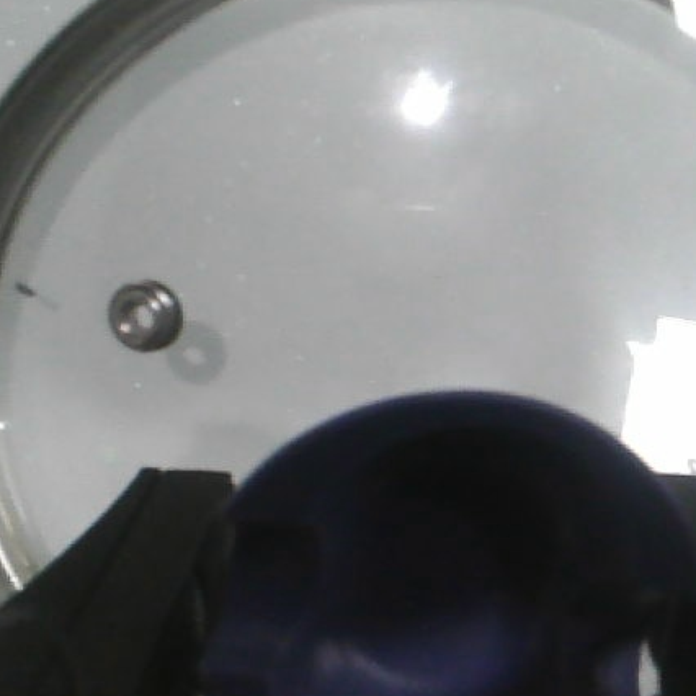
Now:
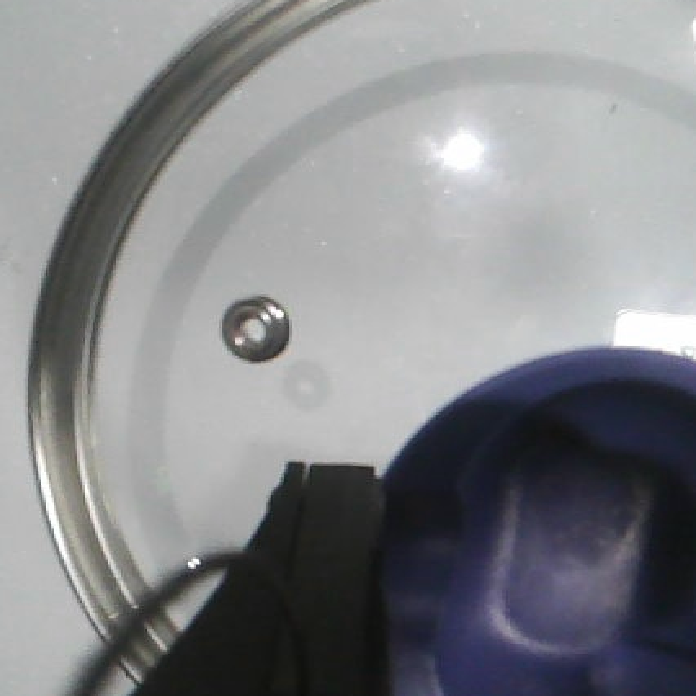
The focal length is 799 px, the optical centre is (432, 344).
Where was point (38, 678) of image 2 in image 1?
out of view
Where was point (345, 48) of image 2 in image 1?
out of view
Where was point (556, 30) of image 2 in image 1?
out of view
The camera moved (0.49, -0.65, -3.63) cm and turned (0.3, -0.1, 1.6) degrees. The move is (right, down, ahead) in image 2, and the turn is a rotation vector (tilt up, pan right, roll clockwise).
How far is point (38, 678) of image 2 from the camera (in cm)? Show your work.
Match in image 1: out of view, so can't triangulate
Depth ≈ 19.9 cm
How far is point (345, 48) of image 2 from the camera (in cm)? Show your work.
Match in image 1: out of view, so can't triangulate
Depth ≈ 15.9 cm
